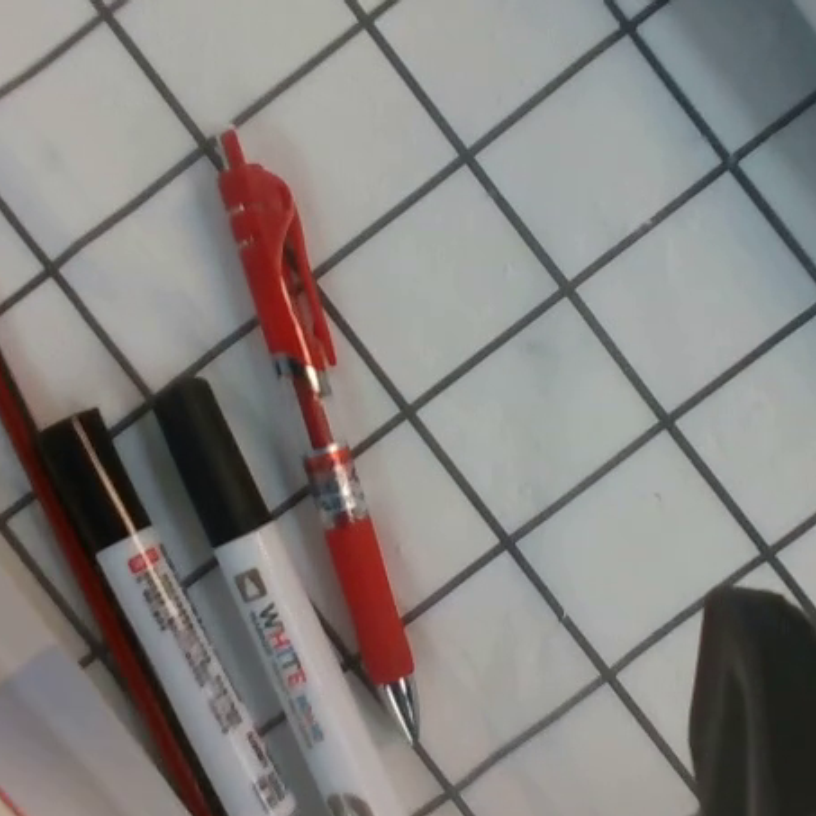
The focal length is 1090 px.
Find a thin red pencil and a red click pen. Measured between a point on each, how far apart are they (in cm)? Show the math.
Thin red pencil: at (11, 386), depth ≈ 26.0 cm
Red click pen: at (328, 442), depth ≈ 25.1 cm
Offset in the image plane ≈ 7.7 cm
Depth offset = 26.0 − 25.1 = 0.9 cm
Total distance = √(offset in the image plane² + depth offset²) = √(7.7² + 0.9²) = 7.8 cm
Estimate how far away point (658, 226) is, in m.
0.257
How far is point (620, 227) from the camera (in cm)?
25.7
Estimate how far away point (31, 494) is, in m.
0.266
